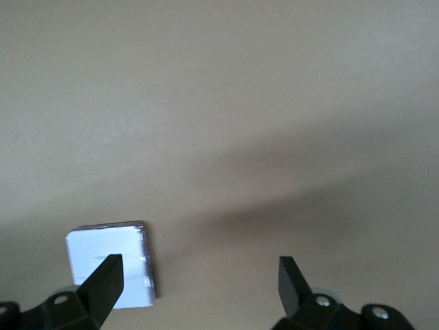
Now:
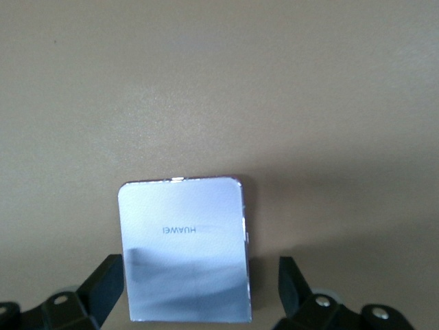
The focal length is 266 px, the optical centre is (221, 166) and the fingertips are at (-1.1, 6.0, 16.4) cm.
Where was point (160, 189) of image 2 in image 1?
[91, 234]
